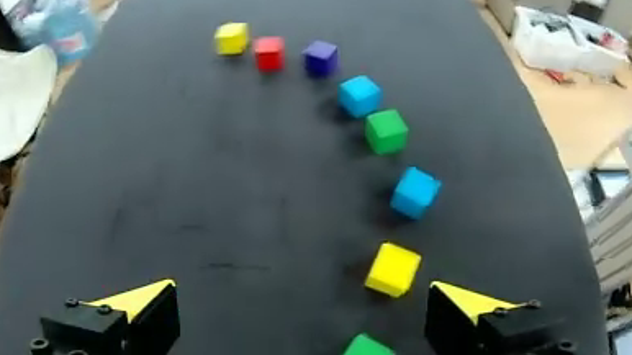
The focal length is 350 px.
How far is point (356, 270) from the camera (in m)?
0.280
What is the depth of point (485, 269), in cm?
27.0
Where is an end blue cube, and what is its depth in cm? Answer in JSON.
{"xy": [359, 95], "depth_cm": 35.4}
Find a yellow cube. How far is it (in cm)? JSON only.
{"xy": [392, 275], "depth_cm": 24.6}
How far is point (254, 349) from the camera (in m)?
0.244
